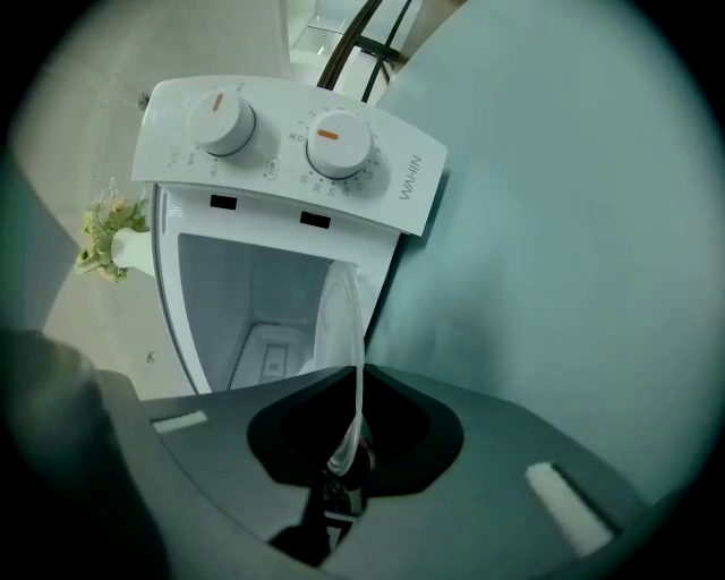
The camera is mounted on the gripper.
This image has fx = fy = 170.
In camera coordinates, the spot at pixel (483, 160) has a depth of 4 in.
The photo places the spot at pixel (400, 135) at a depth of 4 in.
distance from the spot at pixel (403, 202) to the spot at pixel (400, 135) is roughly 2 in
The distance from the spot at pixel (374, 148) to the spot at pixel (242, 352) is 17 in.
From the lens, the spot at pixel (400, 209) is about 5 in away.
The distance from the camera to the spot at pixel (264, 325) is 16 in.
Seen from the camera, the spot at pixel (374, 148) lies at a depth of 4 in.
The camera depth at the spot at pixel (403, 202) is 5 in.
